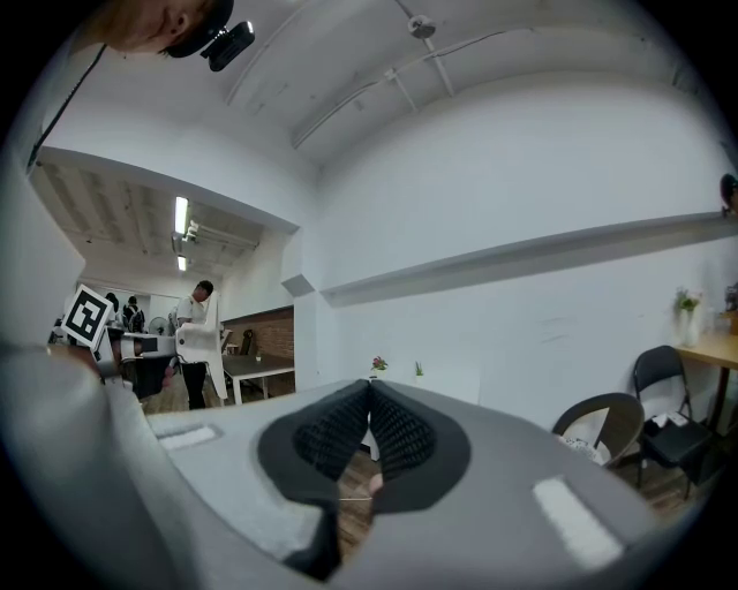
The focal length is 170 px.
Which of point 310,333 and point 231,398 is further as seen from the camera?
point 231,398

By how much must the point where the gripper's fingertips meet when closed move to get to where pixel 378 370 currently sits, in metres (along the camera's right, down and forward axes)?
(0.065, 0.499, 1.069)

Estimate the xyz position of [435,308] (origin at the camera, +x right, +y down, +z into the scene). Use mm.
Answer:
(430, 102, 1112)

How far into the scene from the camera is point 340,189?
164.7cm

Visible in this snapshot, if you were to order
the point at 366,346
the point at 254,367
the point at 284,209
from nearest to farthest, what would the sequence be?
the point at 366,346 → the point at 284,209 → the point at 254,367

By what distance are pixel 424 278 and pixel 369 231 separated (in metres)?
0.564

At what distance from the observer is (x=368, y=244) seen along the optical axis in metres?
1.305

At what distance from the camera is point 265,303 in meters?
2.409

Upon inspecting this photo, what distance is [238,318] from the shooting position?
3.625 metres

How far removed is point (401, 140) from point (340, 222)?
0.973 meters

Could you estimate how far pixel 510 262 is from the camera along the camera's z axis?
2.849 feet

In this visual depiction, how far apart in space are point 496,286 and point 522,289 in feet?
0.516

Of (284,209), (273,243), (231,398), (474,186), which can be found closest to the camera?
(474,186)

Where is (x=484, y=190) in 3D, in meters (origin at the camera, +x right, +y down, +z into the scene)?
(0.686, -0.615, 0.845)

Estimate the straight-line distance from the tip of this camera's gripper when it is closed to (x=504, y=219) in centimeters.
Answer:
109.4

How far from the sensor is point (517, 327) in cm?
80.4

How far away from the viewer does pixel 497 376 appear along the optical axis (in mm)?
821

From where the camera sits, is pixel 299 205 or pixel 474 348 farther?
pixel 299 205

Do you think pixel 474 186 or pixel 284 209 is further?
pixel 284 209

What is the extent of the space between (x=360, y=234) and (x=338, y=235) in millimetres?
272

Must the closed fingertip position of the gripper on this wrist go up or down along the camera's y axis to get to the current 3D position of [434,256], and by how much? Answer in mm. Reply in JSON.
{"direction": "up", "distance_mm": 272}

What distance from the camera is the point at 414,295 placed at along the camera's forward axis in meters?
1.212

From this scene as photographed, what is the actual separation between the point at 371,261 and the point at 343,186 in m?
1.001

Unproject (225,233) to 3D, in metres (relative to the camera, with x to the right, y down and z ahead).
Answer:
(-2.859, -1.178, 2.743)

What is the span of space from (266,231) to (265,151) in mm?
1803

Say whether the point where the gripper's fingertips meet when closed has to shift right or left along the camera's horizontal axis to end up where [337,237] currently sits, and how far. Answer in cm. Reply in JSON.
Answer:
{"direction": "left", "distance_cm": 29.9}

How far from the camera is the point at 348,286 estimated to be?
1.462 metres
